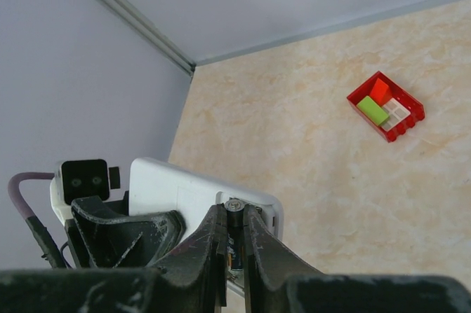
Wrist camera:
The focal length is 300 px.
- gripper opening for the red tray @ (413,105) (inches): 4
